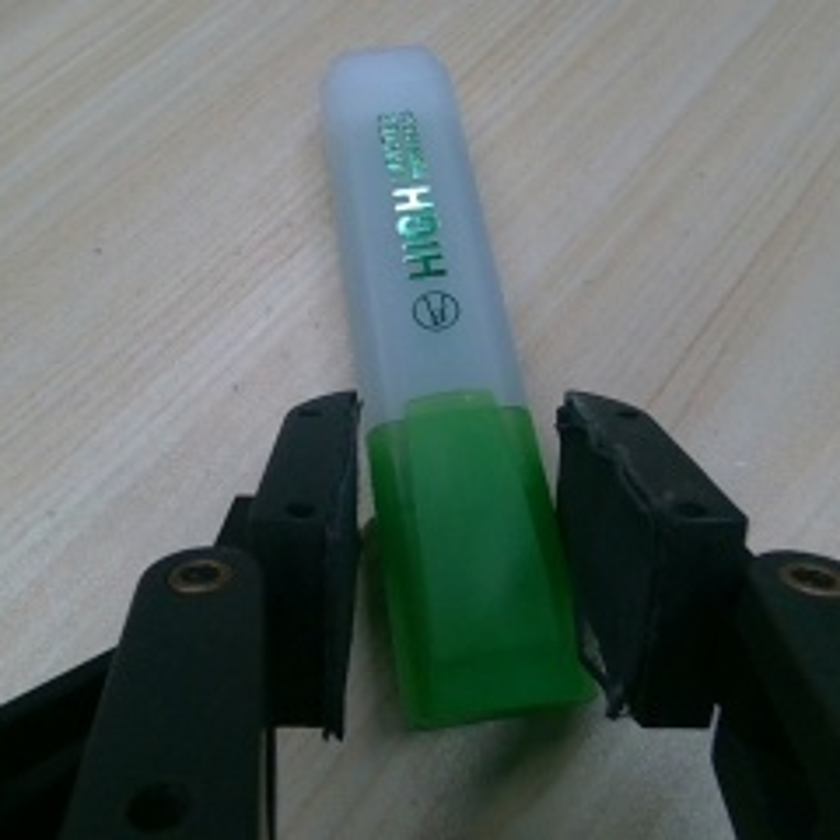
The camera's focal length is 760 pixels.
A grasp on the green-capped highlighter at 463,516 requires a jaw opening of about 0.8 inches.
